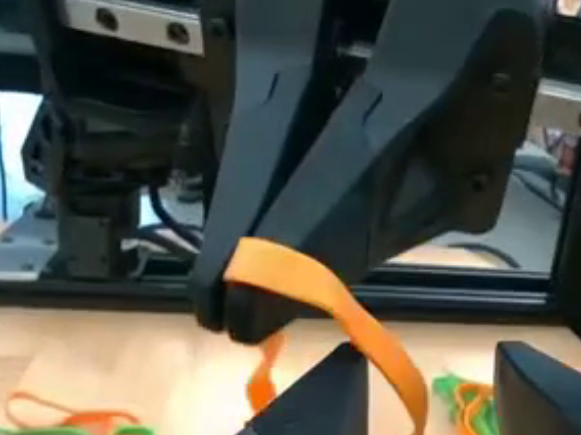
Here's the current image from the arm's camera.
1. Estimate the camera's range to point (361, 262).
Approximately 0.122 m.
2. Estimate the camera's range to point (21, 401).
Approximately 0.362 m.
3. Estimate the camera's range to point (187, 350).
Approximately 0.426 m.
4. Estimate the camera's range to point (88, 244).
Approximately 0.471 m.
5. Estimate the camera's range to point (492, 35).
Approximately 0.122 m.
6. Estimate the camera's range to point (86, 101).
Approximately 0.192 m.
